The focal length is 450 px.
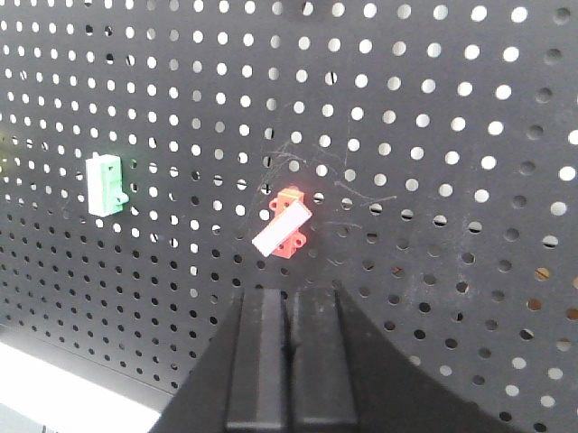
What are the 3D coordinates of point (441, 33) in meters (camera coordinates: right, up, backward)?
(0.071, 0.079, -0.209)

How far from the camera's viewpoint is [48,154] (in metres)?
0.331

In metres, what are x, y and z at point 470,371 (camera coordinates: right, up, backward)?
(0.097, -0.090, -0.240)

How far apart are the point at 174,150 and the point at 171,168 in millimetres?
12

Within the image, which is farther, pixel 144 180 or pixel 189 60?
pixel 144 180

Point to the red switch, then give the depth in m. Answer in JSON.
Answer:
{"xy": [287, 226], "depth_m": 0.247}

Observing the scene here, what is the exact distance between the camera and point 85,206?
328 millimetres

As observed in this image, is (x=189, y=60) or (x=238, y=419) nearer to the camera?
(x=238, y=419)

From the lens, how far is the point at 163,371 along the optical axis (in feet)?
1.115

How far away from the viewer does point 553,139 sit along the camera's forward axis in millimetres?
202

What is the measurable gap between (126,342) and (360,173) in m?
0.233

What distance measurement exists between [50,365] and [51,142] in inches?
7.85

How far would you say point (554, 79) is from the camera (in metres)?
0.196

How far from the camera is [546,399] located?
0.227 meters

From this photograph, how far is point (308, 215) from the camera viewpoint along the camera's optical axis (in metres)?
0.245

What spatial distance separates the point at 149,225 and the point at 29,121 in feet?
0.425

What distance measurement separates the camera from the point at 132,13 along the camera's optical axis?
27.6 cm

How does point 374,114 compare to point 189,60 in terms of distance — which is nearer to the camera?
point 374,114
